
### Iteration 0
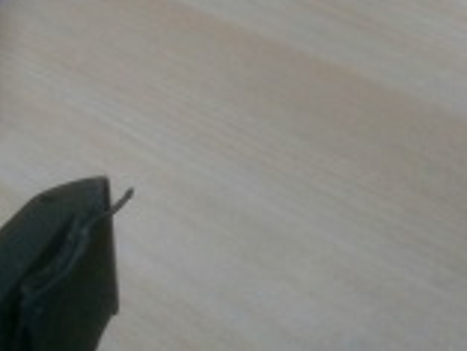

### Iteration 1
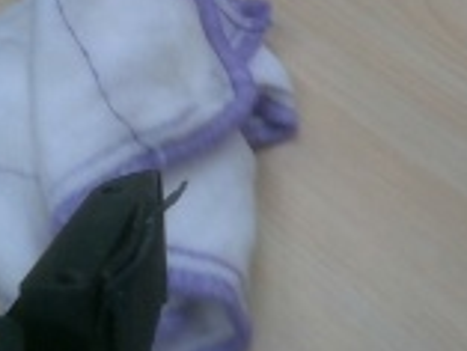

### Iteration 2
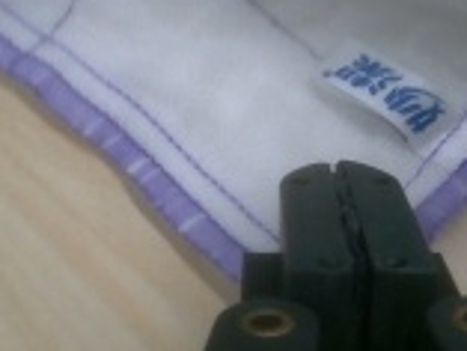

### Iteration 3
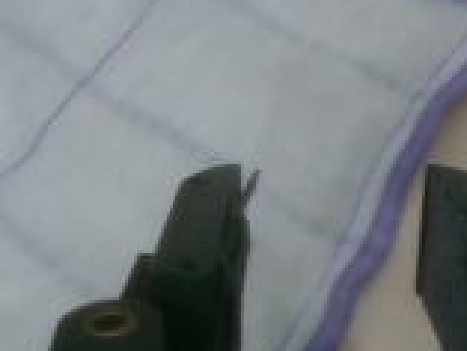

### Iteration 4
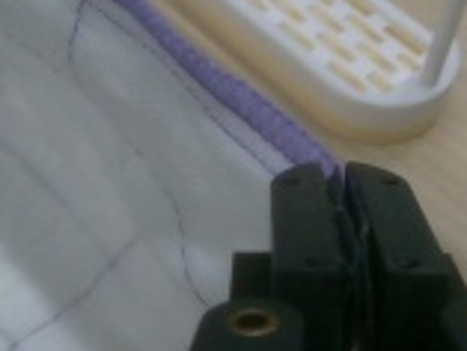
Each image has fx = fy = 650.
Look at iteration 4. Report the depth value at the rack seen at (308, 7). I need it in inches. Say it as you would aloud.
Twelve inches
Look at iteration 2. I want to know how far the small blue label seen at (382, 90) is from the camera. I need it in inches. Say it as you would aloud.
Four inches
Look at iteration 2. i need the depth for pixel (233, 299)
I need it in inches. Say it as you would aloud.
Four inches
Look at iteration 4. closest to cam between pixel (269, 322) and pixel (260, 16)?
Pixel (269, 322)
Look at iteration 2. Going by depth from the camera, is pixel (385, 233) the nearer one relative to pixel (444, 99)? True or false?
True
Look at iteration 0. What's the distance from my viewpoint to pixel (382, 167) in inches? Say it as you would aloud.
Six inches
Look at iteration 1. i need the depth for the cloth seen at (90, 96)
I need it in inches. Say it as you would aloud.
Six inches
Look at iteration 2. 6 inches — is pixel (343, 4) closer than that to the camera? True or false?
True
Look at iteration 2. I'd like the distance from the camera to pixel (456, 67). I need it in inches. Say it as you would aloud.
Four inches
